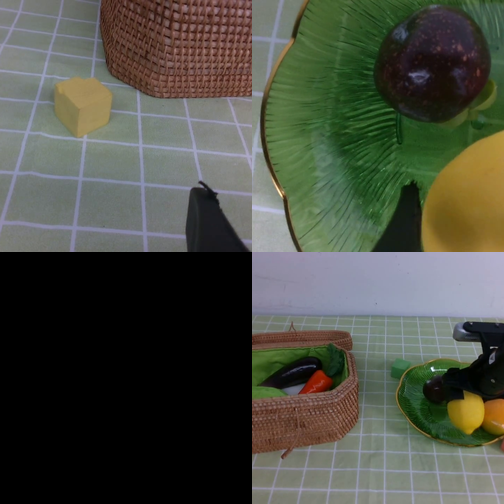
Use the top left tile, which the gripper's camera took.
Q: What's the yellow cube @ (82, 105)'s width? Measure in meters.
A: About 0.049 m.
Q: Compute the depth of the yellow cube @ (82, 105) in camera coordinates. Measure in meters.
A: About 0.246 m.
